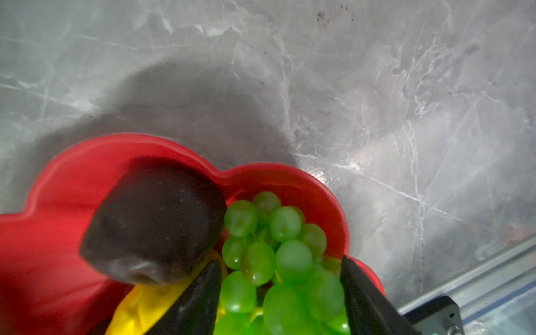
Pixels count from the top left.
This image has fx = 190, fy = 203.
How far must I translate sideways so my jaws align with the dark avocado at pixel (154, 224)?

left 5.3 centimeters

